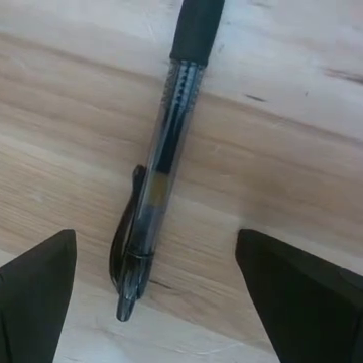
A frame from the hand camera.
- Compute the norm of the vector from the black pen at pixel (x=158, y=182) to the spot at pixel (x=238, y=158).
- ~0.025 metres.
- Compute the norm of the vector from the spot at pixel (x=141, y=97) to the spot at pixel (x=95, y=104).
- ~0.014 metres.
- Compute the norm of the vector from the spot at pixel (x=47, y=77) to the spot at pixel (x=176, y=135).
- ~0.044 metres.
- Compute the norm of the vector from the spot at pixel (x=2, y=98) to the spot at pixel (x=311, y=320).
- ~0.104 metres.
